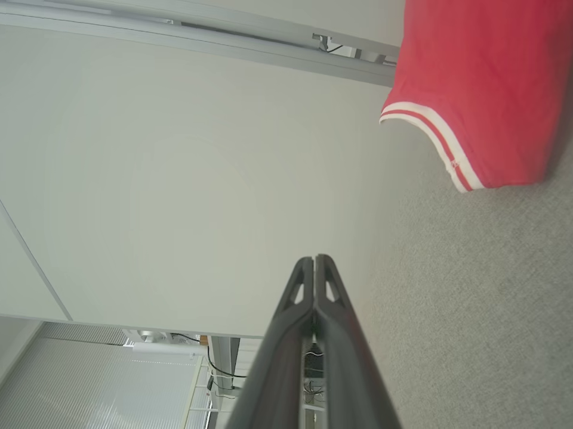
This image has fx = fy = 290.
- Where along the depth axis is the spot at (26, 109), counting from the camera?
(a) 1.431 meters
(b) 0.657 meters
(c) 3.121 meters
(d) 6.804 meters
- b
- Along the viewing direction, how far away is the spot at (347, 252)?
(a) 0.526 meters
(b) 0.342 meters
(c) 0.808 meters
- c
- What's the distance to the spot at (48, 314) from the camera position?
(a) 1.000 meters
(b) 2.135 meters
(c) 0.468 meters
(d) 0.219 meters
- a
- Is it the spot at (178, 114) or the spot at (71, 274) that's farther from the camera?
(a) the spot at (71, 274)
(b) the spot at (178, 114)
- a
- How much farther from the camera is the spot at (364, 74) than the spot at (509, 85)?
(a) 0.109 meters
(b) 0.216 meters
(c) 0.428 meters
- c
